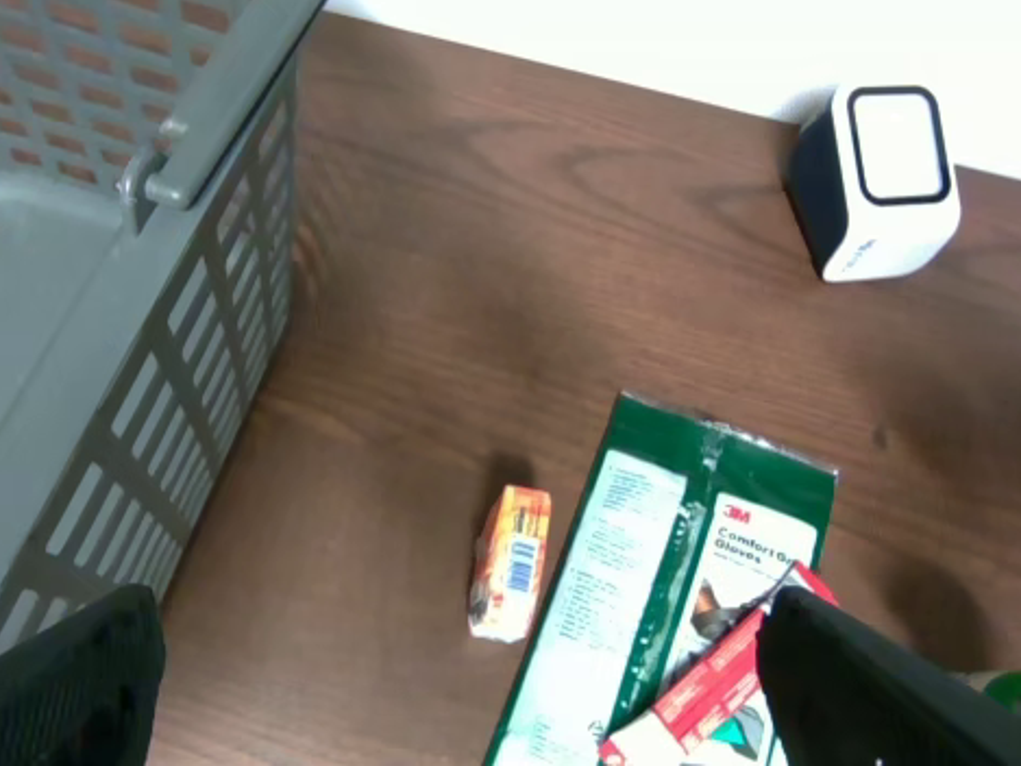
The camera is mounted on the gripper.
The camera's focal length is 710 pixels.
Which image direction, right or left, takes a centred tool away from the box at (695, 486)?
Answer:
left
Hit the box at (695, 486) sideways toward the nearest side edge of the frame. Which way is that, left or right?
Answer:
right
